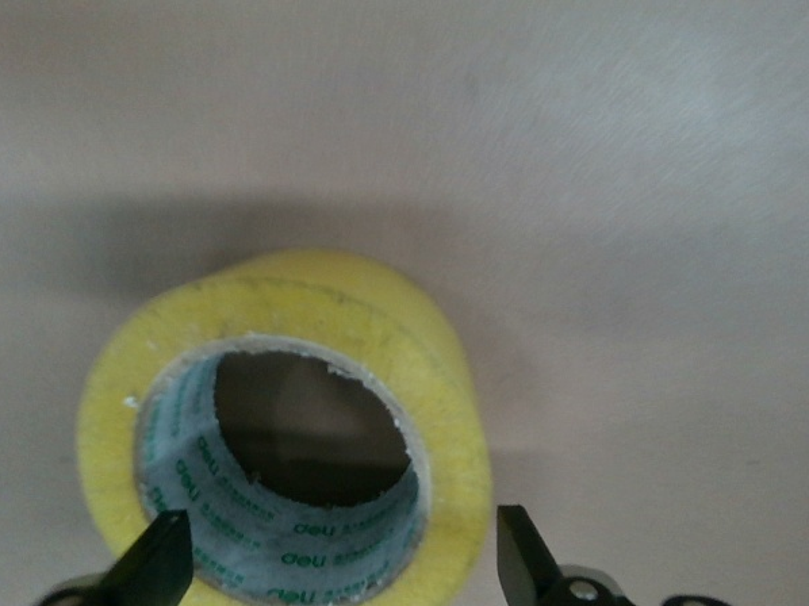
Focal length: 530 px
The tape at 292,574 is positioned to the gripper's left.
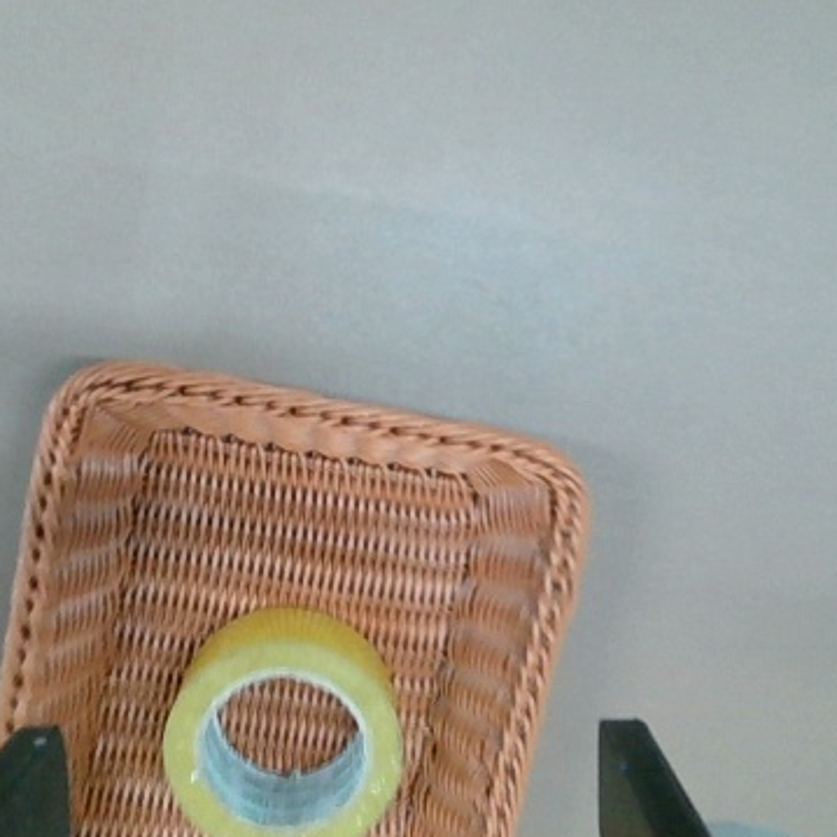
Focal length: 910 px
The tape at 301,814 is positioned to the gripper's left.
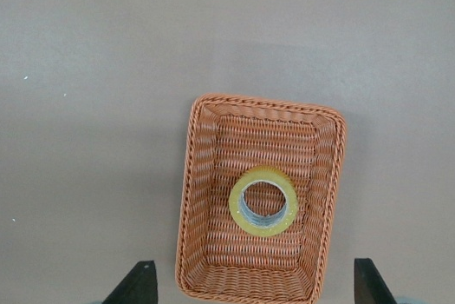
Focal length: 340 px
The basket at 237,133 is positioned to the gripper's left.
